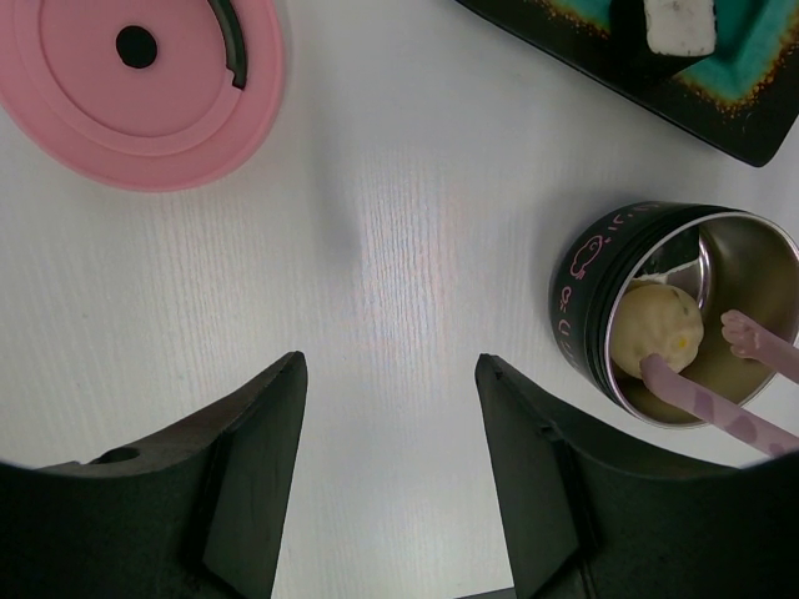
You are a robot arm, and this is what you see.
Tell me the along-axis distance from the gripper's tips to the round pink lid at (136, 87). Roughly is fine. 5 inches.
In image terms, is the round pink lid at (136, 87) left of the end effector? Yes.
